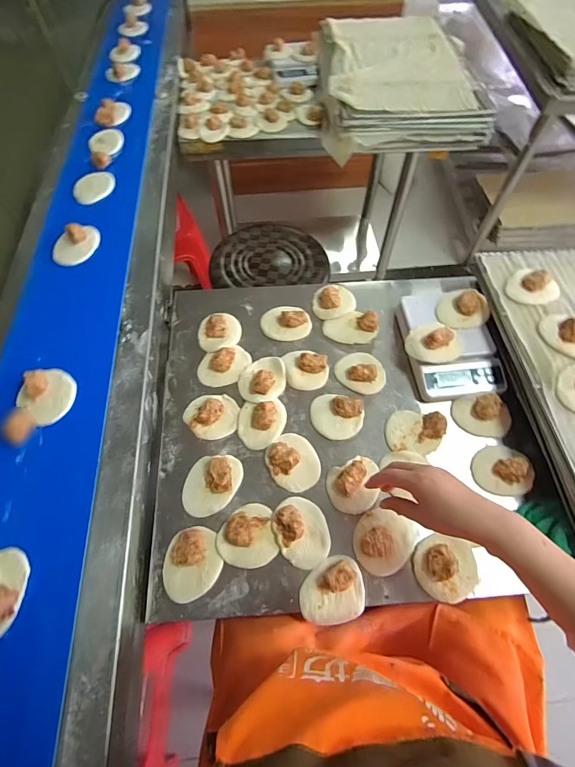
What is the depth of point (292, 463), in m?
0.598
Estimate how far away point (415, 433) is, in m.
0.629
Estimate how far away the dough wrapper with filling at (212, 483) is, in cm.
59.3
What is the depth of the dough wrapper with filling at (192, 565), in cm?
53.7
